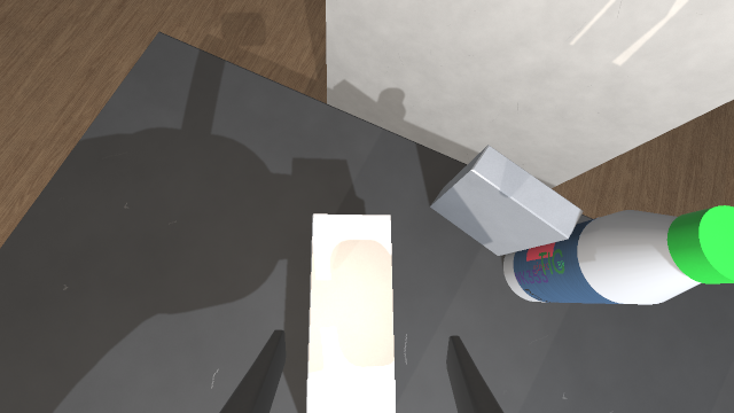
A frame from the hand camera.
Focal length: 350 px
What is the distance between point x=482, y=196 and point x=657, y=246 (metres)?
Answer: 0.084 m.
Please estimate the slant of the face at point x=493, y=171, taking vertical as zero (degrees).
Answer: 90°.
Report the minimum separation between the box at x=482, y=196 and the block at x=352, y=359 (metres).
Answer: 0.056 m.
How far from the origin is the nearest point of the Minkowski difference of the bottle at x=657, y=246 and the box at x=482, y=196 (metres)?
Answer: 0.004 m.
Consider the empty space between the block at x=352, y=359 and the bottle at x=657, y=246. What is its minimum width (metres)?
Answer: 0.103 m.
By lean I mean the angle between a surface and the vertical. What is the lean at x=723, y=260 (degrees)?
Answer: 90°.
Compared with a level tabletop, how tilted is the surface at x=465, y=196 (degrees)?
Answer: 90°.
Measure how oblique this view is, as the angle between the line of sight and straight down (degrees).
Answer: 16°.
